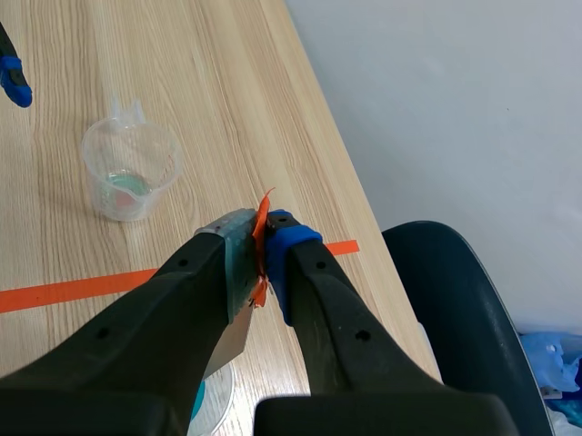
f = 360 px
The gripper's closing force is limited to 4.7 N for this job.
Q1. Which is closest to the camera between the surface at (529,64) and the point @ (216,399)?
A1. the point @ (216,399)

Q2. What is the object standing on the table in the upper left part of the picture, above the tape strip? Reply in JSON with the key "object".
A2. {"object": "clear plastic cup"}

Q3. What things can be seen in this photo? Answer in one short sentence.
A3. A wooden table with a strip of orange tape, clear plastic cups, a dark gripper with blue on its tip holding something orange, a dark bin and a pale grey surface are in view.

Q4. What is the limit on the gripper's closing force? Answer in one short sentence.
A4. The closing force is limited to 4.7 N.

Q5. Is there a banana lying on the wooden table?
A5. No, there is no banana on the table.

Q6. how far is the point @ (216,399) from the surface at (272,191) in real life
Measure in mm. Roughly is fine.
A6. ~288 mm

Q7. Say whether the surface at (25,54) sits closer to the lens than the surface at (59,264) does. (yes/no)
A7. no

